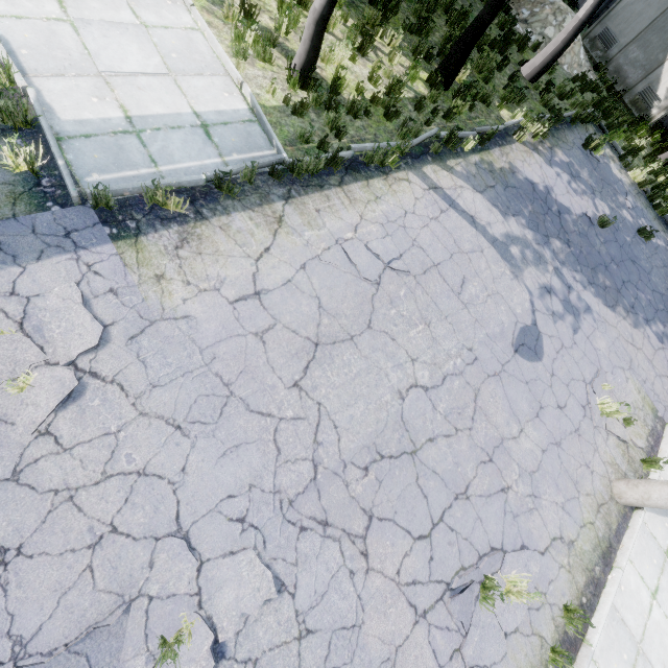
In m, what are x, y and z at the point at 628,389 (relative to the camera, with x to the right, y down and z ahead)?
(7.00, 1.33, 7.93)

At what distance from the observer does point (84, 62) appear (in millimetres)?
4770

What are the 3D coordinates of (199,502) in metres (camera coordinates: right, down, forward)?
(-1.46, 1.84, 3.64)

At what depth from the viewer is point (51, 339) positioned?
3555 millimetres

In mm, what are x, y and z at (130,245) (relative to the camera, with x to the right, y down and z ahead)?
(-2562, -1113, 4215)

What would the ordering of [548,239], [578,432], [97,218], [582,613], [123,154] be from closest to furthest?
[97,218]
[123,154]
[582,613]
[578,432]
[548,239]

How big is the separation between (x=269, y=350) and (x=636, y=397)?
9.04 meters

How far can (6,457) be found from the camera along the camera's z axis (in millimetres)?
3102

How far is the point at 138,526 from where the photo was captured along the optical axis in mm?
3355

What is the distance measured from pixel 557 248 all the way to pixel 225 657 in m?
10.5

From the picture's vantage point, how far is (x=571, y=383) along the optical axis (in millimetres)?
7180

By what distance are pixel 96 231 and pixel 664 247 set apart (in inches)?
676

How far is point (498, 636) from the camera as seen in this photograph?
180 inches

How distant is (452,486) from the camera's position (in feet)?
16.6

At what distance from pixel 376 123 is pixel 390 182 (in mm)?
1547

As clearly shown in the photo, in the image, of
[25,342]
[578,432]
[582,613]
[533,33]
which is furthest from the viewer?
[533,33]

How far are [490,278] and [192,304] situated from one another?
5971 mm

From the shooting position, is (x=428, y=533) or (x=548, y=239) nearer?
(x=428, y=533)

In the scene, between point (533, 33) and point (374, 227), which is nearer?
point (374, 227)

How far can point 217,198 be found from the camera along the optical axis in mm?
4969

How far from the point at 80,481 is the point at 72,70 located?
5.43 meters

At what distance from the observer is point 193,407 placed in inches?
154

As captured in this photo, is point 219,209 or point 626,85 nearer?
point 219,209
